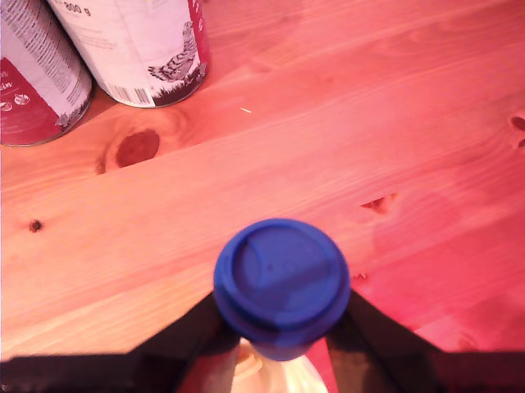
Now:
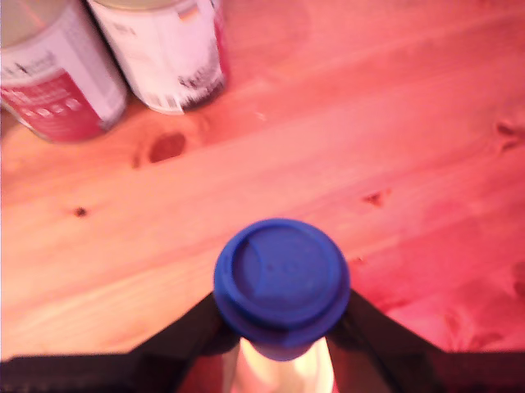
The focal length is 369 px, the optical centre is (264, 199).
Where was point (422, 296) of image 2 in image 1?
[433, 319]
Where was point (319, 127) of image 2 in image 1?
[313, 123]
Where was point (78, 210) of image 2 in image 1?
[32, 224]
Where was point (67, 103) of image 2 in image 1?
[16, 100]
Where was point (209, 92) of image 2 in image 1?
[186, 84]
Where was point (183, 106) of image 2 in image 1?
[156, 100]
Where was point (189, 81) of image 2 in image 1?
[162, 72]
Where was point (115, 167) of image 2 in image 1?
[78, 172]
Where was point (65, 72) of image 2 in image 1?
[8, 62]
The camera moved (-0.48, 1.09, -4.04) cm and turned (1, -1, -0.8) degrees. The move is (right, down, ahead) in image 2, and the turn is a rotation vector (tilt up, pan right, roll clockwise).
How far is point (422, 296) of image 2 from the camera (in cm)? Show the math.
Same point in image 1: (433, 319)
Lens distortion: small
Corrected for the turn = (433, 319) rotated by (-1, 1, 0.8) degrees = (440, 330)
Parallax in y = 330 - 296 = 34 px
Pixels from centre = 330 - 199 = 131 px
Depth = (focal length · move down - pixels from centre · move ahead) / parallax = (369 · 1.09 - 131 · (-4.04)) / 34 = (402.21 - (-529.24)) / 34 = 931.45 / 34 = 27.4 cm
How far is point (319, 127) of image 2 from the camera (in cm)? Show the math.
Same point in image 1: (313, 123)
Lens distortion: small
Corrected for the turn = (313, 123) rotated by (-1, 1, 0.8) degrees = (320, 130)
Parallax in y = 130 - 127 = 3 px, too small to triangulate
Depth by eye ≈ 33.9 cm
